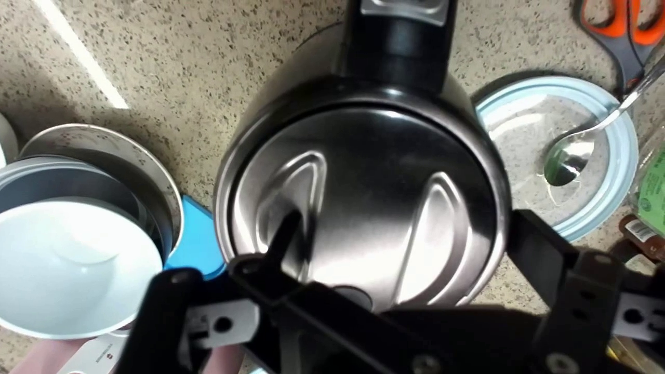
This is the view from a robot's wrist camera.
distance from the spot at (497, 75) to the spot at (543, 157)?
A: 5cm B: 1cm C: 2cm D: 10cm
D: 10cm
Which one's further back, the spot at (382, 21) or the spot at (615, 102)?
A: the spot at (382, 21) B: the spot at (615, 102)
B: the spot at (615, 102)
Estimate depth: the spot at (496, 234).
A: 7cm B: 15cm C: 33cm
B: 15cm
